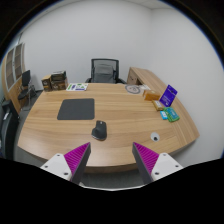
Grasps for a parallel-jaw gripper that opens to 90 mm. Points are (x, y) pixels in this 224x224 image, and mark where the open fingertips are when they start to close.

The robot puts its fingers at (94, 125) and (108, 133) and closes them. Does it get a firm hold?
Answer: Yes

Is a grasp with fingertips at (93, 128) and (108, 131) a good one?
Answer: Yes

